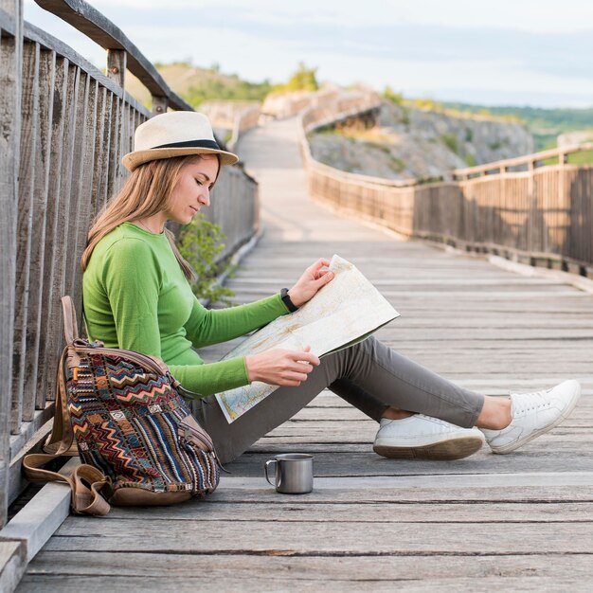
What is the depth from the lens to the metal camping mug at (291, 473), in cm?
322.7
